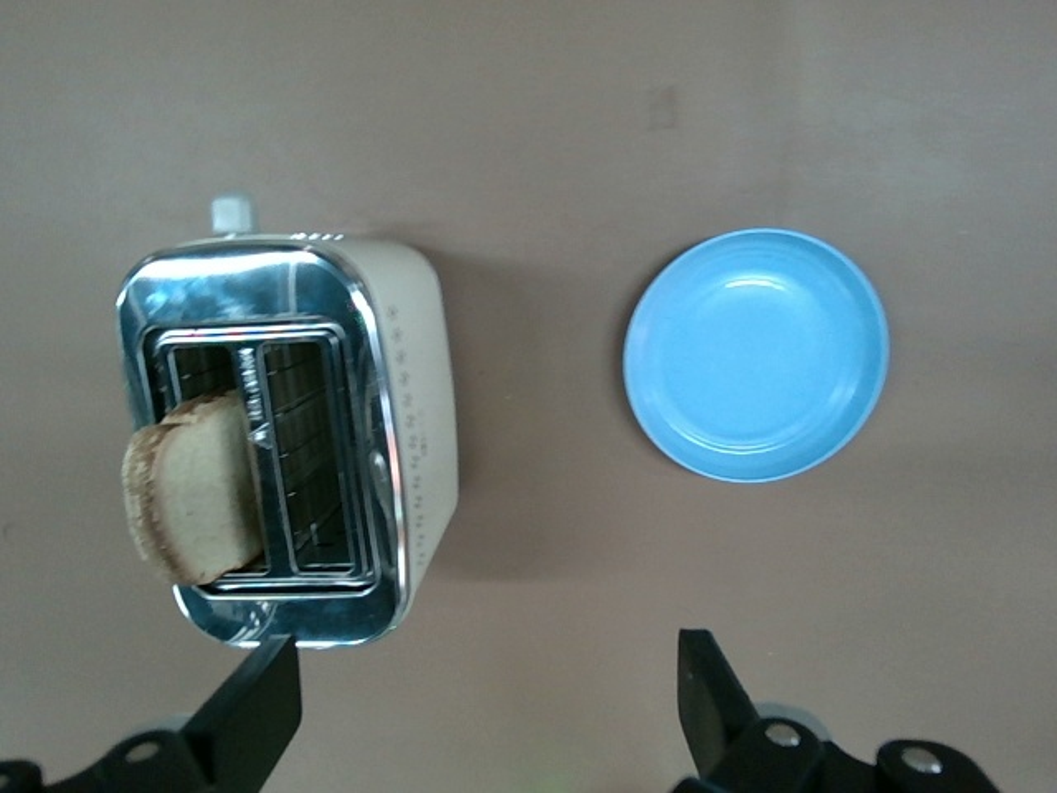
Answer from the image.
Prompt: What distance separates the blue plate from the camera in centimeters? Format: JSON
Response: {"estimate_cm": 50.3}

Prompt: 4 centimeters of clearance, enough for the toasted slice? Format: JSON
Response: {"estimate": false}

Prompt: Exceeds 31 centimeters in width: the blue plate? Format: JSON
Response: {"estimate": false}

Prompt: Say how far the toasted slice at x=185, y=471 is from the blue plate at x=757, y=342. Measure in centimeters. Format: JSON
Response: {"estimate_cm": 40.5}

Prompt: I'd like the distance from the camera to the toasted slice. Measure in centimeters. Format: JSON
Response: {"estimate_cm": 33.9}

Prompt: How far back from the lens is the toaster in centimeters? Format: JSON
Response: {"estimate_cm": 34.0}

